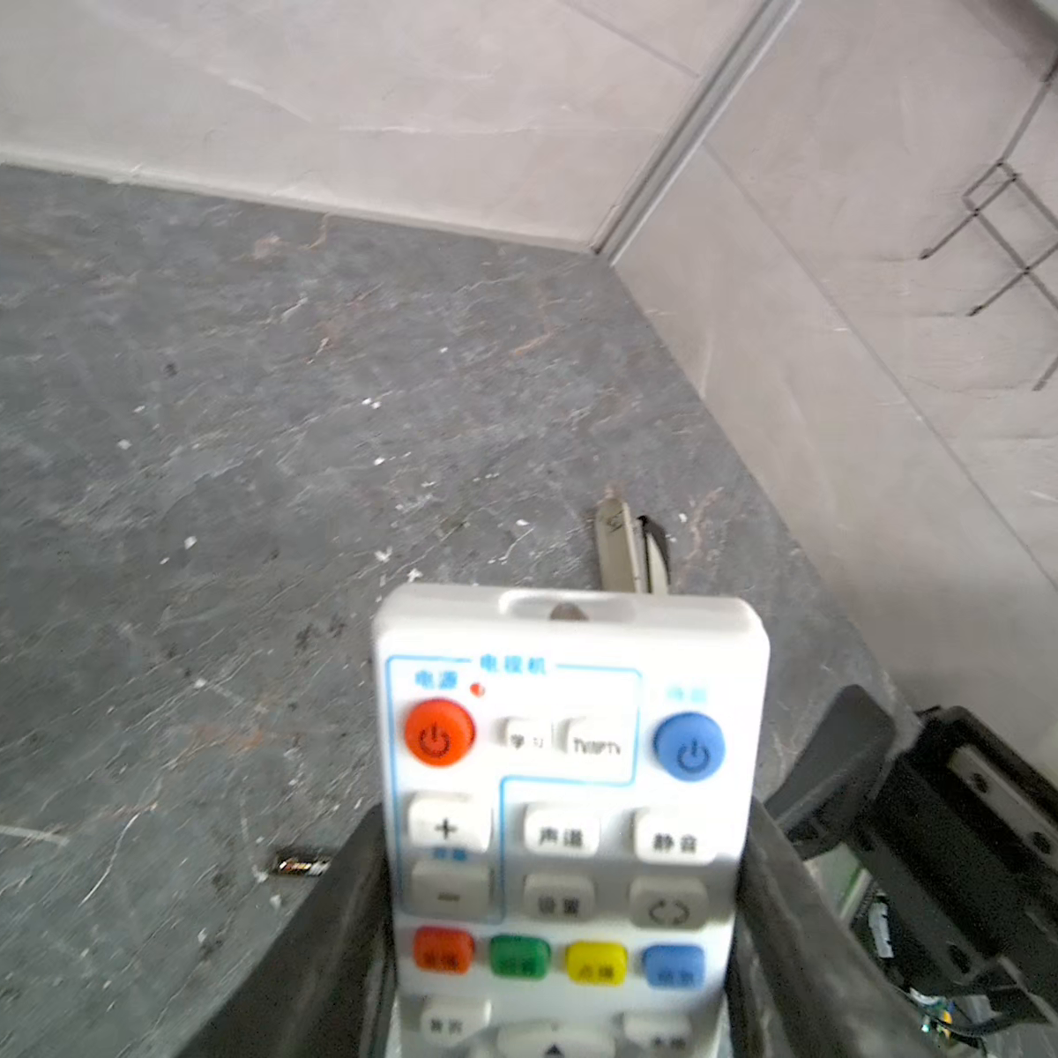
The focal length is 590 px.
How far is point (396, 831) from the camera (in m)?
0.076
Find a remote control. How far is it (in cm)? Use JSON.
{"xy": [568, 711], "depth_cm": 7.1}
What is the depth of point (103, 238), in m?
0.413
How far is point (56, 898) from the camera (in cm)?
24.1
